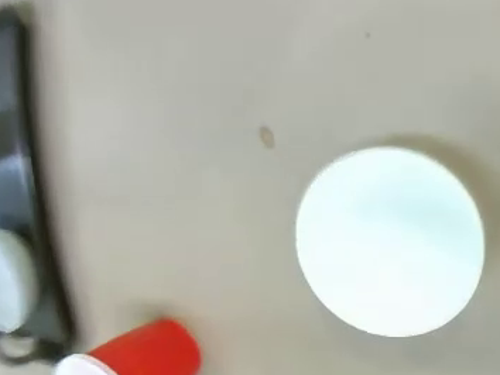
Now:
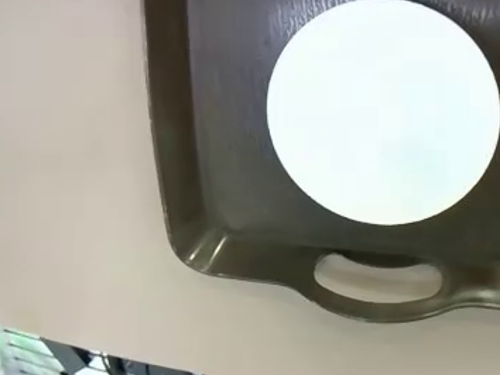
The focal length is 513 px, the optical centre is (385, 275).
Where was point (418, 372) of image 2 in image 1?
out of view
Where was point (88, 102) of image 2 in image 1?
[488, 307]
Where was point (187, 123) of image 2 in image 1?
out of view
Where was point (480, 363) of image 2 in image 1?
out of view
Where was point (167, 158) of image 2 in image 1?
out of view
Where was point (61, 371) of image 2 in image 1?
out of view
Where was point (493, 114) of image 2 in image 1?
out of view
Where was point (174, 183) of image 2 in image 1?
out of view
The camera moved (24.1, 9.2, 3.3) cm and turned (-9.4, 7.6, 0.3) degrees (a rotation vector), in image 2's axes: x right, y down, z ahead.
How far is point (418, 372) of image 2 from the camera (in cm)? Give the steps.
Same point in image 1: out of view, so can't triangulate
Estimated depth ≈ 38.9 cm
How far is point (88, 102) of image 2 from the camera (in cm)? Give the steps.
Same point in image 1: (488, 307)
Lens distortion: too large to triangulate
Estimated depth ≈ 31.8 cm
